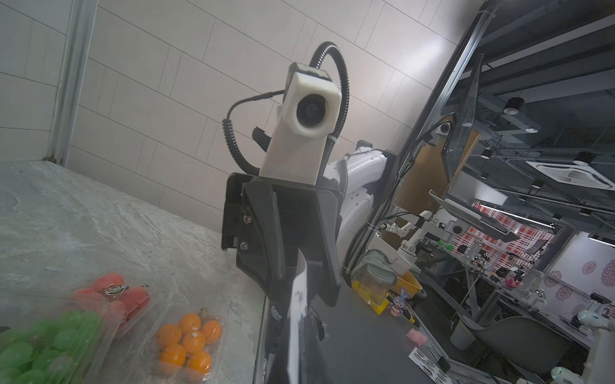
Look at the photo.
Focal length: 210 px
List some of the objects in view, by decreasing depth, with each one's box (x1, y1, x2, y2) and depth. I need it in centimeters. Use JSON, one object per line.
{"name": "gray chair", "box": [460, 316, 572, 374], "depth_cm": 105.7}
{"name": "yellow plastic bin", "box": [391, 271, 422, 297], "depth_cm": 90.5}
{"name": "clear plastic container", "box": [353, 265, 396, 307], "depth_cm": 66.3}
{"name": "orange ball", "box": [202, 320, 222, 344], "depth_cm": 33.9}
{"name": "orange ball", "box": [179, 313, 201, 335], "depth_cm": 33.1}
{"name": "red ball", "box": [118, 286, 150, 319], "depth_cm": 32.5}
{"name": "clear plastic container", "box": [73, 271, 161, 339], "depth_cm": 32.3}
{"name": "orange ball", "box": [182, 331, 206, 354], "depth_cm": 30.6}
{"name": "orange ball", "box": [156, 324, 182, 347], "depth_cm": 30.5}
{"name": "clear plastic container", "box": [138, 304, 228, 382], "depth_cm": 30.3}
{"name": "orange ball", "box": [186, 351, 212, 381], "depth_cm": 28.8}
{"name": "orange ball", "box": [160, 344, 186, 375], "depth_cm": 28.3}
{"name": "green ball", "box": [57, 310, 82, 329], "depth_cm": 22.4}
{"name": "green ball", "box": [53, 328, 79, 351], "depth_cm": 20.4}

